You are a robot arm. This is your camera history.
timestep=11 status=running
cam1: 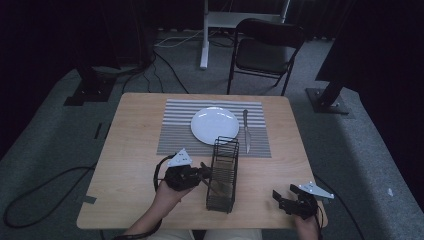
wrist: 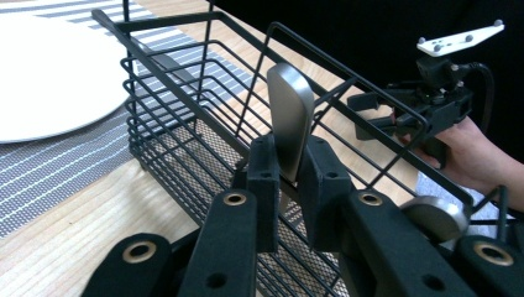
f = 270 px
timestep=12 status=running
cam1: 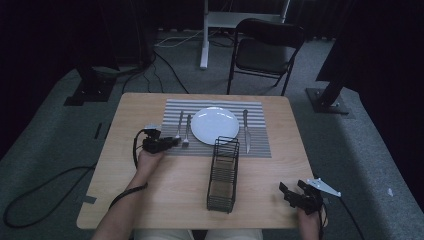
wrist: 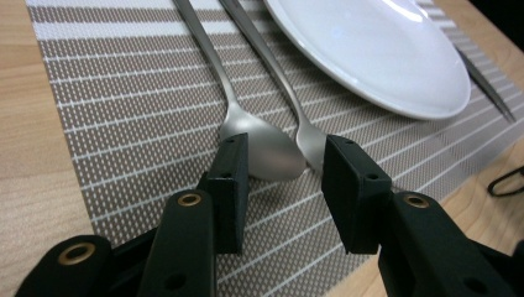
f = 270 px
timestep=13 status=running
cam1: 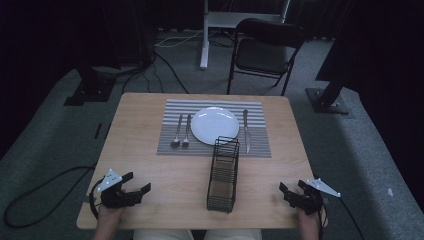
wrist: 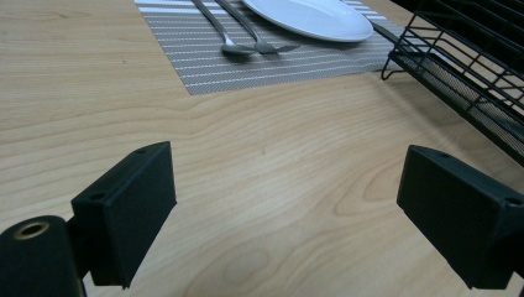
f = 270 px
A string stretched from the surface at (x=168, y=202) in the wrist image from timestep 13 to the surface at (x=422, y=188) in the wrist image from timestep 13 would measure 8.5 cm.
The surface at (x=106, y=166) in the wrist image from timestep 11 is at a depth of 23.4 cm.
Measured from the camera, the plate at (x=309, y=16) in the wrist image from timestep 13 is 39.4 cm away.
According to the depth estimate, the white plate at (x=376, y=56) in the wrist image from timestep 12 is 21.9 cm from the camera.
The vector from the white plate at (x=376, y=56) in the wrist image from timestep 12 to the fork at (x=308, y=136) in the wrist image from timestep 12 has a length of 12.2 cm.
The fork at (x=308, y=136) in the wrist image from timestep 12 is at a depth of 14.6 cm.
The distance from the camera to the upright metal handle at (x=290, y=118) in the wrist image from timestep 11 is 8.0 cm.
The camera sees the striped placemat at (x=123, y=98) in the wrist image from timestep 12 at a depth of 12.2 cm.
